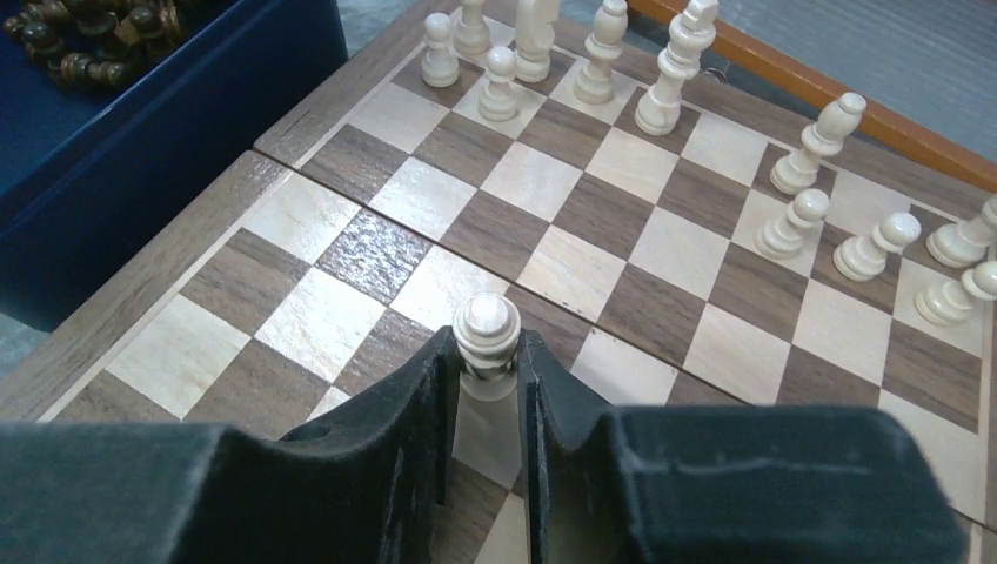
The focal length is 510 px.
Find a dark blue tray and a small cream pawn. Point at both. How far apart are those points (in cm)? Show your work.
Dark blue tray: pixel (112, 159), depth: about 15.9 cm
Small cream pawn: pixel (947, 300), depth: about 17.4 cm
Difference in the image plane: about 28.0 cm
Depth difference = 17.4 - 15.9 = 1.5 cm
Distance = sqrt(difference in the image plane^2 + depth difference^2) = sqrt(28.0^2 + 1.5^2) = 28.0 cm
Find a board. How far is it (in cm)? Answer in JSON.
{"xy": [573, 214], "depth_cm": 19.1}
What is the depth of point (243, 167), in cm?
19.0
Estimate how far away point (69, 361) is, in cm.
15.1
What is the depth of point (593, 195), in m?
0.20
